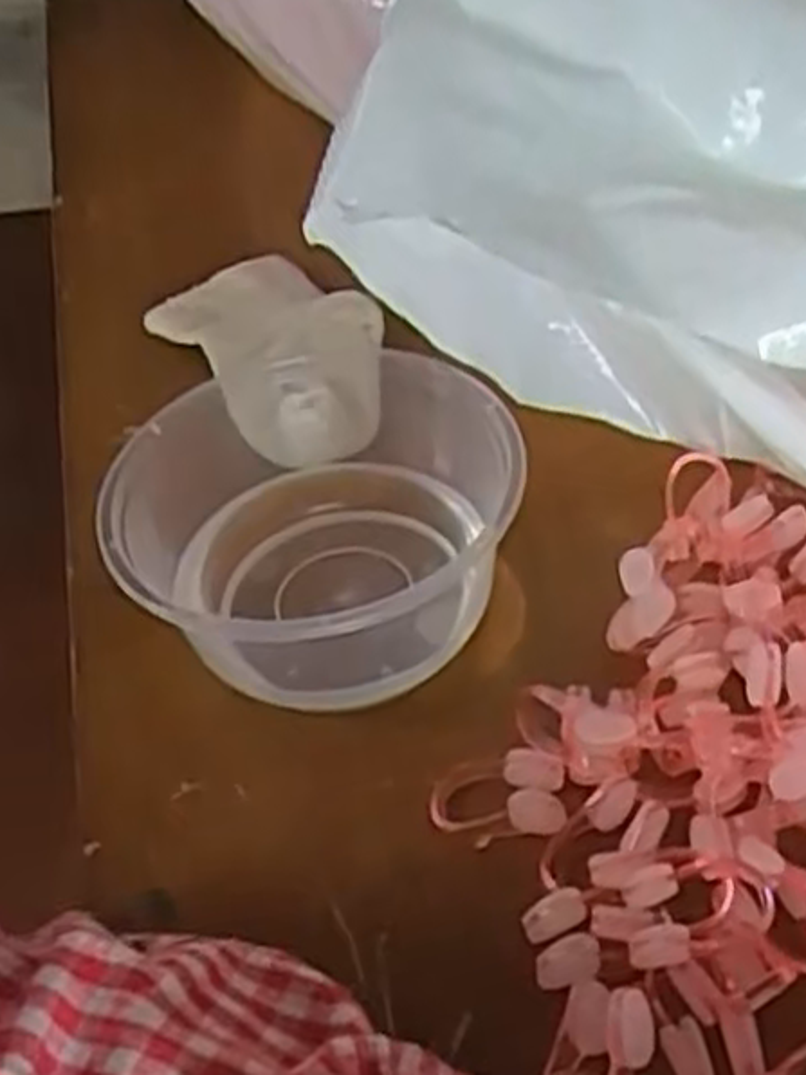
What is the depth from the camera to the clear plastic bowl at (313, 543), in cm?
36.9
